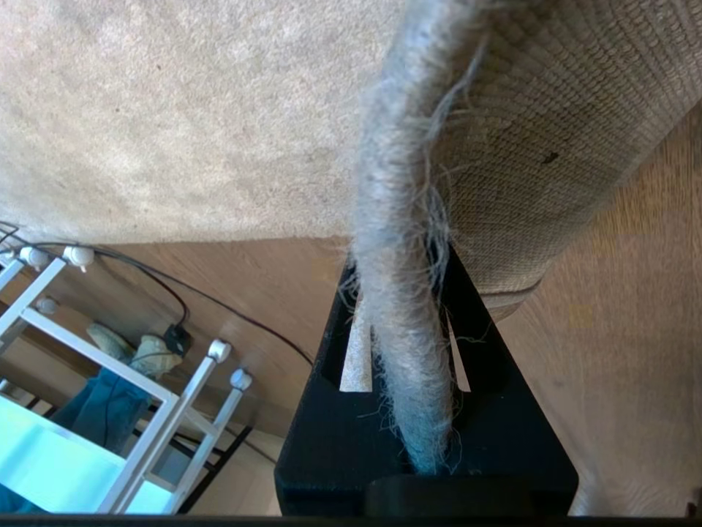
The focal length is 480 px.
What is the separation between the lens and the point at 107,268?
0.955 metres

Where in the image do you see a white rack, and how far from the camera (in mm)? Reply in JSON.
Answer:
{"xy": [36, 367], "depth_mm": 1793}

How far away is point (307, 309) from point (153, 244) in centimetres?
26.2

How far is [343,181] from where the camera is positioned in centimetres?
44.3

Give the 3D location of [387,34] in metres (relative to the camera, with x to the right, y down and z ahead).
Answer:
(0.023, -0.149, 0.310)

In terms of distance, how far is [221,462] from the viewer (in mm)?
1632

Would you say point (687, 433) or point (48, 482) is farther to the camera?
point (48, 482)

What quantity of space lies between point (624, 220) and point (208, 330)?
0.831 meters

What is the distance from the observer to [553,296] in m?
0.468

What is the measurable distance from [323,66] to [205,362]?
774 millimetres

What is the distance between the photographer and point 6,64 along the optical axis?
0.503 m

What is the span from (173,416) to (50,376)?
1.214 meters

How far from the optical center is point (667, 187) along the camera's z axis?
32.5cm

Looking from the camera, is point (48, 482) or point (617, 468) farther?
point (48, 482)

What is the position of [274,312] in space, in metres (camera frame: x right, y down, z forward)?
(-0.125, 0.081, 0.775)

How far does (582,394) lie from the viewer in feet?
1.930

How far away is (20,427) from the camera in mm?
1064

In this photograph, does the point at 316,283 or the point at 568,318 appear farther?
the point at 316,283
